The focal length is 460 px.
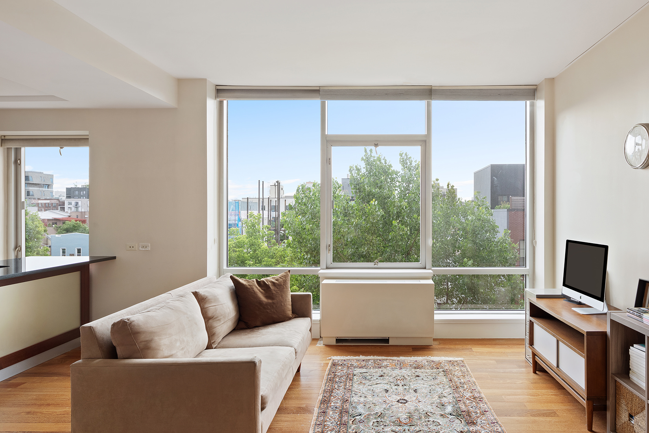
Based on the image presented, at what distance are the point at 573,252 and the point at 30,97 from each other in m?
4.99

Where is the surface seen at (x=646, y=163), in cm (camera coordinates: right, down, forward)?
(206, -34, 310)

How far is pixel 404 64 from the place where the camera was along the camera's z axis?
13.7 ft

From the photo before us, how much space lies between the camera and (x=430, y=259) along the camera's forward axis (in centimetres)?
496

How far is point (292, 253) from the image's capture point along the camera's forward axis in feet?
16.3

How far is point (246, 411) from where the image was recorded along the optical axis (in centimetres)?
212

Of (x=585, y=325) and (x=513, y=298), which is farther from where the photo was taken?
(x=513, y=298)

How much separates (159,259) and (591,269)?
373 centimetres

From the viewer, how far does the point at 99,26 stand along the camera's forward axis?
3220 mm

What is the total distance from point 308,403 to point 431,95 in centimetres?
335

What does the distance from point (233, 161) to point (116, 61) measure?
169cm

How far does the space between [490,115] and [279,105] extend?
2255mm

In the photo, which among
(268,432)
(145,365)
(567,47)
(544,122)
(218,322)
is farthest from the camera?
(544,122)

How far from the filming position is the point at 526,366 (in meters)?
3.91

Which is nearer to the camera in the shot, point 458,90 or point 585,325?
point 585,325

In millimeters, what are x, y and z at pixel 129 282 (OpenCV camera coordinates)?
(-1991, 676, 4505)

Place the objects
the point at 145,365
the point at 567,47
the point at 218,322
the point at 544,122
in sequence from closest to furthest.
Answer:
the point at 145,365, the point at 218,322, the point at 567,47, the point at 544,122

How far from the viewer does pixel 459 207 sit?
16.5ft

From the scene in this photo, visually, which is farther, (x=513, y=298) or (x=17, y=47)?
(x=513, y=298)

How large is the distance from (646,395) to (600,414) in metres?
0.81

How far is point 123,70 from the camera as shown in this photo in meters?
3.58

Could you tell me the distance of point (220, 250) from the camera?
16.0 ft

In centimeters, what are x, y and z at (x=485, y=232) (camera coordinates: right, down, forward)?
(172, 18, 504)
